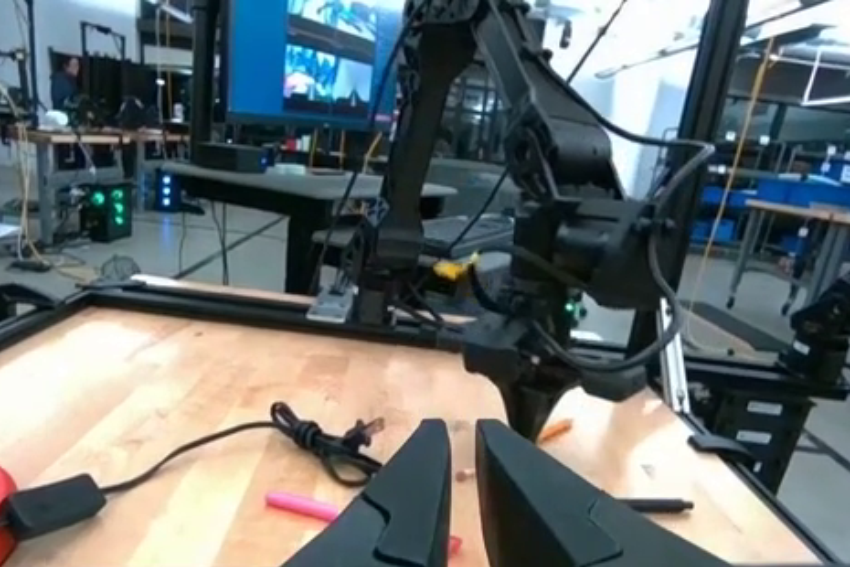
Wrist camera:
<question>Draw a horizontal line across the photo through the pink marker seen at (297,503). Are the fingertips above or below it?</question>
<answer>above</answer>
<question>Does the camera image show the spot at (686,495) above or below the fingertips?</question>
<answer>below</answer>
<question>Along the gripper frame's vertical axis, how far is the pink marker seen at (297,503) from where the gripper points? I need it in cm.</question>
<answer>down 19.8</answer>
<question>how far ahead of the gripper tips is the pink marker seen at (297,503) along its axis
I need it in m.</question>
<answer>0.254</answer>
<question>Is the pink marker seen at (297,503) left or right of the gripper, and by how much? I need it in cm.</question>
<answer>left 8.5</answer>
